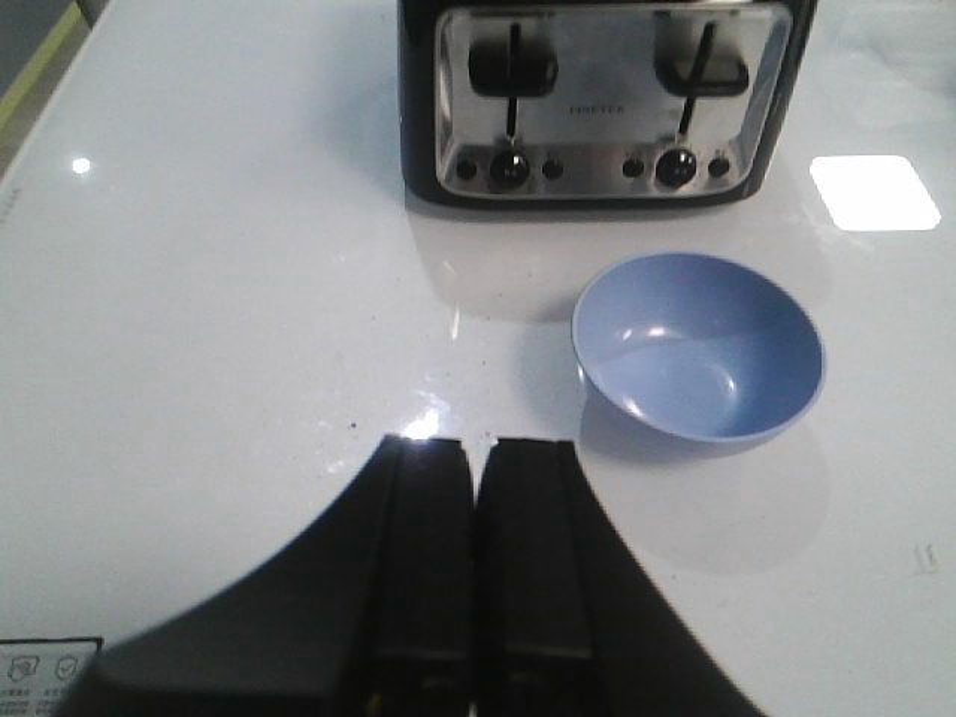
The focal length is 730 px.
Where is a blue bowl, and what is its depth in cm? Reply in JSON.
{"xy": [698, 347], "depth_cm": 45.6}
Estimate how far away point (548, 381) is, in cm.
44.9
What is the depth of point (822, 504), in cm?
39.8
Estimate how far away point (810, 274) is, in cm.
50.9
